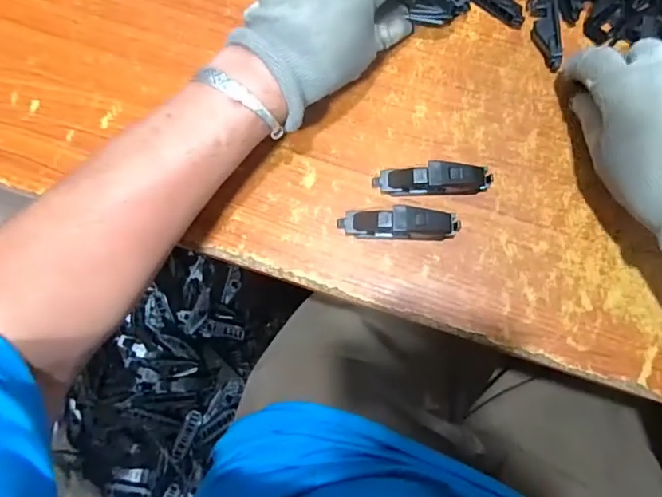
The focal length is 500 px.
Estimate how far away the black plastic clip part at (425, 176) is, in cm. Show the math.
Edge pixels: (373, 180), (492, 177)
Physical size: about 8.3 cm
Size in pixels = sqrt((492 - 373)^2 + (180 - 177)^2) = 119 px
Depth = focal length * physical size / size in pixels = 500 * 8.3 / 119 = 34.9 cm
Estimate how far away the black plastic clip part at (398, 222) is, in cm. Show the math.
Edge pixels: (337, 220), (459, 224)
Physical size: about 8.4 cm
Size in pixels = sqrt((459 - 337)^2 + (224 - 220)^2) = 122 px
Depth = focal length * physical size / size in pixels = 500 * 8.4 / 122 = 34.4 cm
